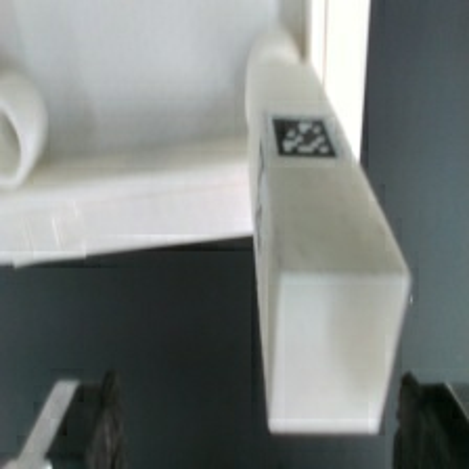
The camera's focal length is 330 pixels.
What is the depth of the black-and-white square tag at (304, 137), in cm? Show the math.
Actual span: about 1.9 cm
Edges: (277, 137), (329, 137)
Apparent span = 329 - 277 = 52 px
Depth = focal length * actual span / apparent span = 330 * 1.9 / 52 = 12.1 cm
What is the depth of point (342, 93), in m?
0.182
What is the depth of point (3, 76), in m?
0.206
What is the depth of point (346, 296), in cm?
8.0
